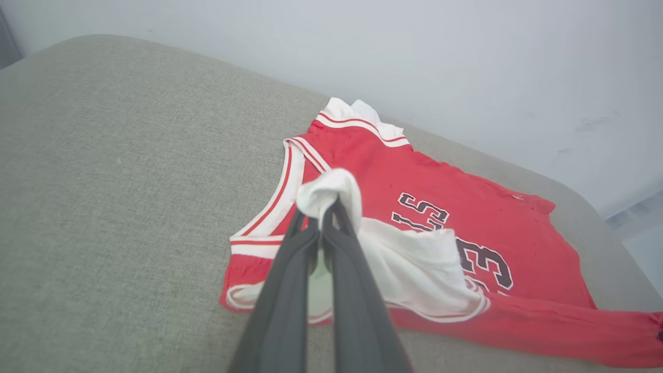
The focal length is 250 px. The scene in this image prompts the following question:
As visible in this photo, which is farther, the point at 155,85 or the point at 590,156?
the point at 590,156

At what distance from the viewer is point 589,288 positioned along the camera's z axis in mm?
340

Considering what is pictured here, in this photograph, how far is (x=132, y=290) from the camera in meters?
0.173

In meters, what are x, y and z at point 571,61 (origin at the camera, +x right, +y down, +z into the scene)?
(0.541, -0.257, 0.543)

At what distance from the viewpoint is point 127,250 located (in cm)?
18.7

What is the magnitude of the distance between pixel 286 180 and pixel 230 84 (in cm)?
20.0

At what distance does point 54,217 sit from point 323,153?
0.247 meters

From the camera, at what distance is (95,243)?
0.600 ft

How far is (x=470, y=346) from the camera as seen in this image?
0.235 m

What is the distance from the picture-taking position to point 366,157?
0.330 metres

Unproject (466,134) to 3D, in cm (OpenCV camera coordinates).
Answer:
(37.5, -11.7, 69.4)

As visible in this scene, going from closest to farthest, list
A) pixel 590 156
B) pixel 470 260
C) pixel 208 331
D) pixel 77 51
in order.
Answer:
pixel 208 331 → pixel 470 260 → pixel 77 51 → pixel 590 156

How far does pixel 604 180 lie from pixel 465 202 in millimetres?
837

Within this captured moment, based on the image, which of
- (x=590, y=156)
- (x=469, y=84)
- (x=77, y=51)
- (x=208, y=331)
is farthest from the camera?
(x=590, y=156)

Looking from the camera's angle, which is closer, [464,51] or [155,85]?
[155,85]

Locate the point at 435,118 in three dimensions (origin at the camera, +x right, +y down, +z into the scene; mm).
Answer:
(275, -153, 662)

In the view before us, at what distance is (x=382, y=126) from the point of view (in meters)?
0.389

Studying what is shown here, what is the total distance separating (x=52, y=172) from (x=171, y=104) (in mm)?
135

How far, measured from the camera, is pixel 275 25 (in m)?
0.522

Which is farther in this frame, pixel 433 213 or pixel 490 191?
pixel 490 191

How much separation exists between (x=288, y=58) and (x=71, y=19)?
1.584 ft

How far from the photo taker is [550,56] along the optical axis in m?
0.538

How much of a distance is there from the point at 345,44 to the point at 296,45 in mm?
106
